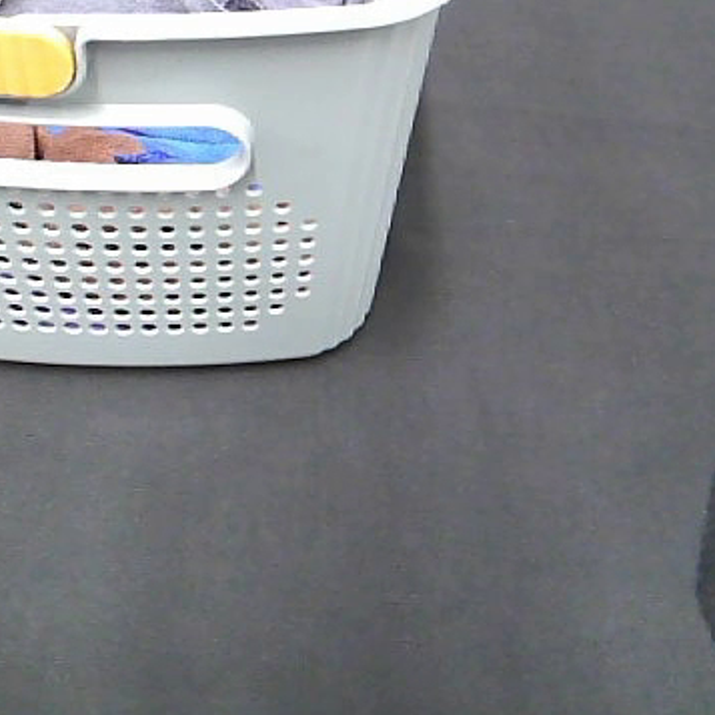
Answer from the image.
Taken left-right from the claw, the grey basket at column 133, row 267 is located 0.060 m to the left.
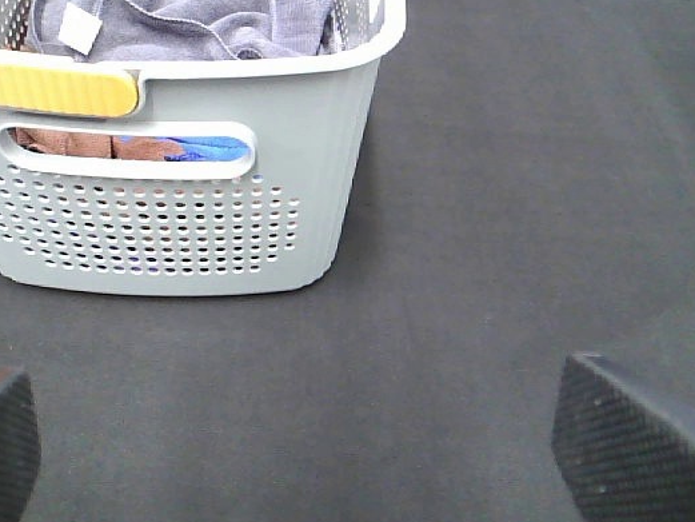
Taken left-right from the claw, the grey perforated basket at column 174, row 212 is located 0.059 m to the left.
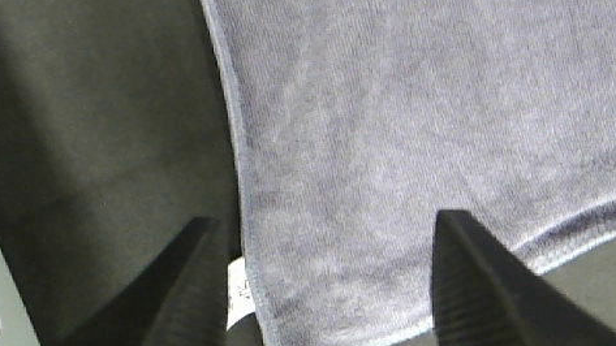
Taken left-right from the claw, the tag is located 0.033 m to the left.
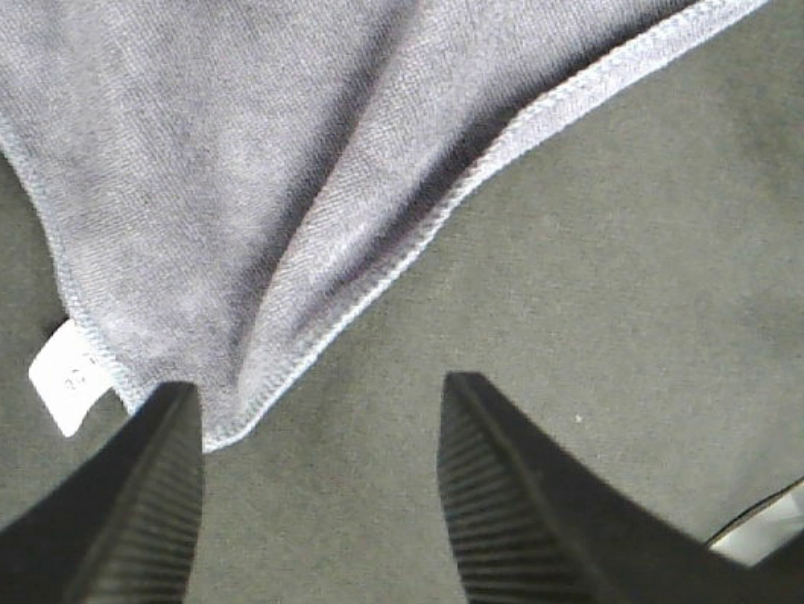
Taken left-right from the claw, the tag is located 0.070 m to the left.
